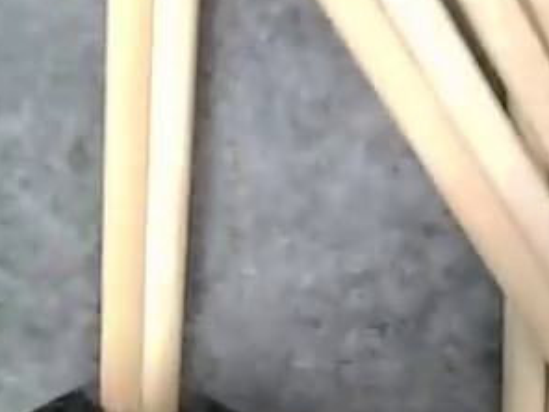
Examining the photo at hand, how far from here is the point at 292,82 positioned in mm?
112

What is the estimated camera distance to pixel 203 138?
0.364 feet

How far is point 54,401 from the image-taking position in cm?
11.2

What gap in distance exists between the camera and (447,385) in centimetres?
12.3

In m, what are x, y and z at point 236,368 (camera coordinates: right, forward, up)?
(-0.005, 0.117, -0.023)

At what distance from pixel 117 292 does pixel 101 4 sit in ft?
0.12

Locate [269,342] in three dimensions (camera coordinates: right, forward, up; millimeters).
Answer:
(-1, 117, -19)

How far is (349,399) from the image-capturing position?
0.12 meters

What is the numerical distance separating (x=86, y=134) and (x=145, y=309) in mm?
25

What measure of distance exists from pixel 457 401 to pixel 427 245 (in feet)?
0.08

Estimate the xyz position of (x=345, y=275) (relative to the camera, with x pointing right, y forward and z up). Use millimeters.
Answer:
(10, 117, -10)

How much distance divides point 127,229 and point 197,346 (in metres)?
0.02

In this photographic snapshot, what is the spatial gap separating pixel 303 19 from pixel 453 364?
5.3 centimetres

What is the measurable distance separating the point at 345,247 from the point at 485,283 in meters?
0.02

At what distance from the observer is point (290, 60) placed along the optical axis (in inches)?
4.37

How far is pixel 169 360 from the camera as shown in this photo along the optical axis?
4.48 inches

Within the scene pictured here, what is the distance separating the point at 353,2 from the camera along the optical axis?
0.10m

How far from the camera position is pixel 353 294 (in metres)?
0.12
